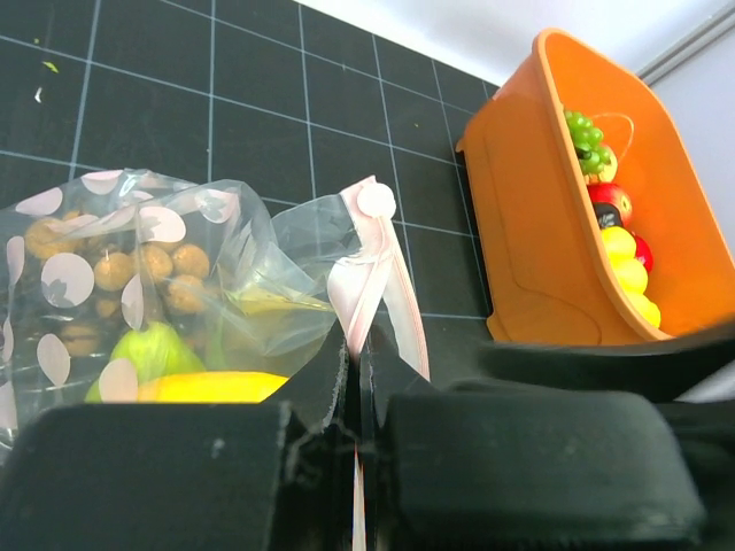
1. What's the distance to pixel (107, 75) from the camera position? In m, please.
0.392m.
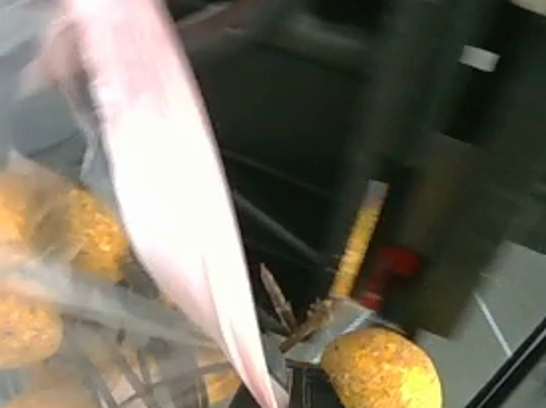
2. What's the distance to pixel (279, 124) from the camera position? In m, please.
0.133m.
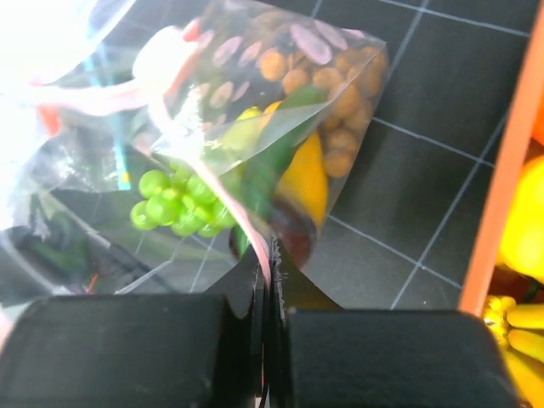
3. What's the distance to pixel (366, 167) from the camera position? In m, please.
0.334m.
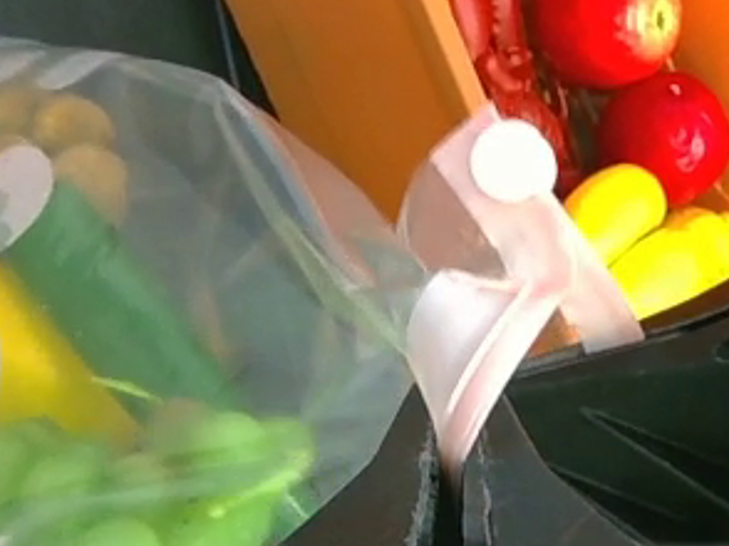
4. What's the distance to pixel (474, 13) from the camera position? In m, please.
0.463m.
